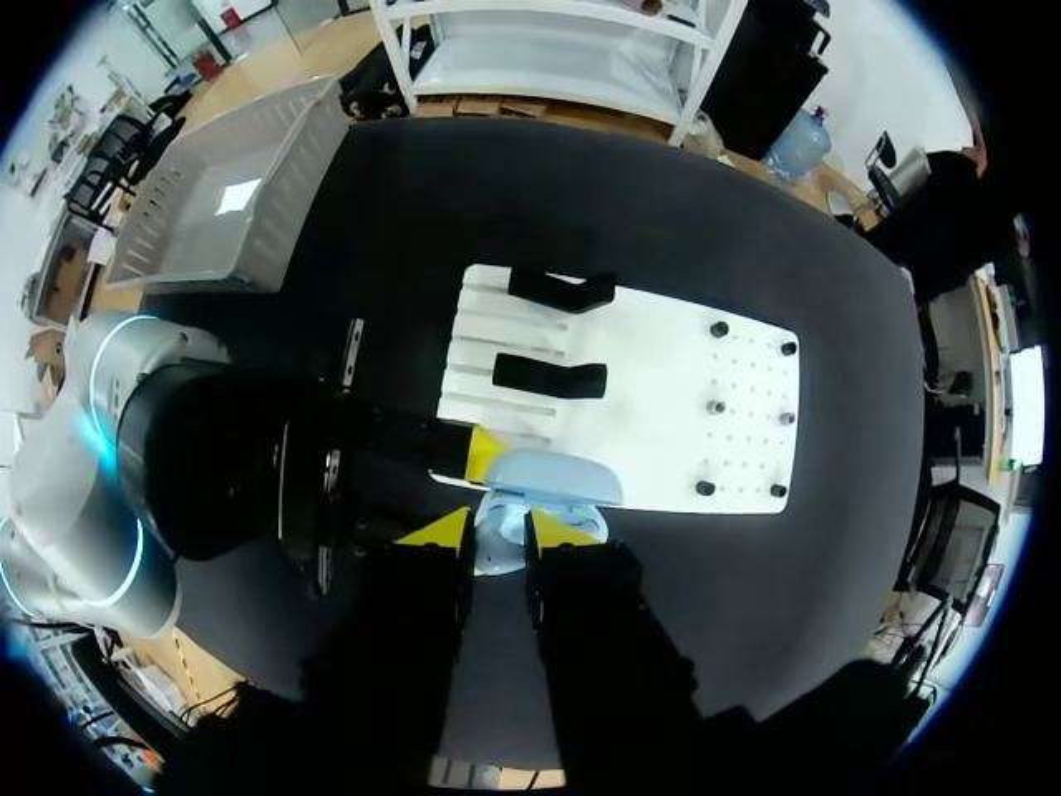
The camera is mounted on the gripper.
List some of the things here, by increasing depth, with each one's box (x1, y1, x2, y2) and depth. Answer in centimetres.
1. black plastic part: [492, 353, 607, 400], 21.4 cm
2. black plastic part: [509, 270, 615, 313], 22.6 cm
3. white pegboard tray: [438, 265, 801, 514], 23.2 cm

